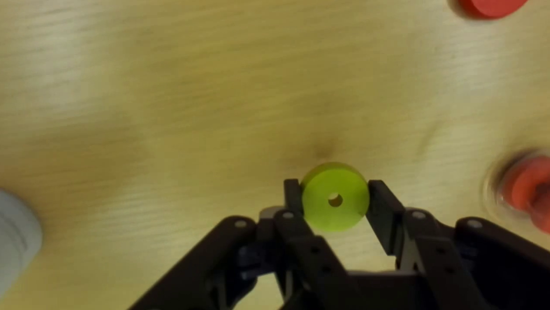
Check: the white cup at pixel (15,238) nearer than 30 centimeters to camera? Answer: yes
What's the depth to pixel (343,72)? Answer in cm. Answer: about 17.8 centimeters
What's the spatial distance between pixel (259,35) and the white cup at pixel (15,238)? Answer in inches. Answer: about 7.1 inches
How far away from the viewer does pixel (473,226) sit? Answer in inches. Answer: about 4.6 inches
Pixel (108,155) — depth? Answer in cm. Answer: about 19.3 centimeters
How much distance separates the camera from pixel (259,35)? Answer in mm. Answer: about 170 millimeters
